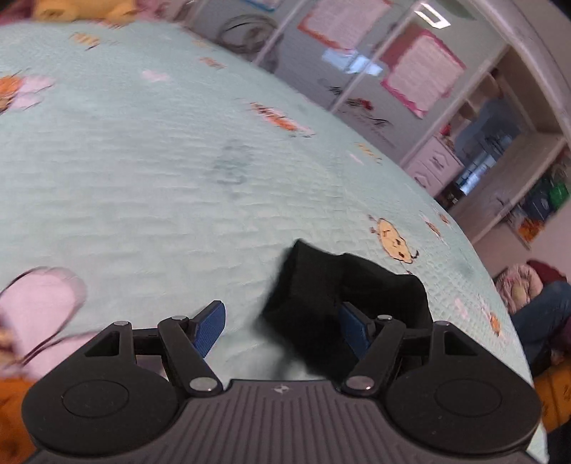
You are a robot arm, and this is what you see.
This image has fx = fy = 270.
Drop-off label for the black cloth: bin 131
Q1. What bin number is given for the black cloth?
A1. Bin 131

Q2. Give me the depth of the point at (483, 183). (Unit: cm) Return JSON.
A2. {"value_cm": 232.4}

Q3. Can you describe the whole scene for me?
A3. A crumpled piece of black fabric lies on a pale mint surface printed with small orange and pink figures, which looks like a bed covering. Two dark gripper fingers reach in from the bottom edge. The background is blurry and tilted, with pale panels, some pink and red patches, and dark leafy shapes at the right.

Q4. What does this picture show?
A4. It shows a black gripper in front of a crumpled black cloth on a pale mint, patterned bed-like surface.

